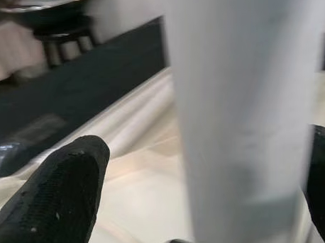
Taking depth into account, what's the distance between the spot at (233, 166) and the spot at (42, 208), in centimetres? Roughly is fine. 4 cm
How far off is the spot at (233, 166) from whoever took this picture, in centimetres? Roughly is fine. 6 cm
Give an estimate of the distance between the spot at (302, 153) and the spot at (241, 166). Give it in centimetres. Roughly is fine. 2 cm
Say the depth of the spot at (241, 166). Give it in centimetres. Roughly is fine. 6 cm
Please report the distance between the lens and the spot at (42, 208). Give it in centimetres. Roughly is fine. 6 cm
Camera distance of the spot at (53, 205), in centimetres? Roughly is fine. 7 cm
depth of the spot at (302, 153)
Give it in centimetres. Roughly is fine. 7 cm
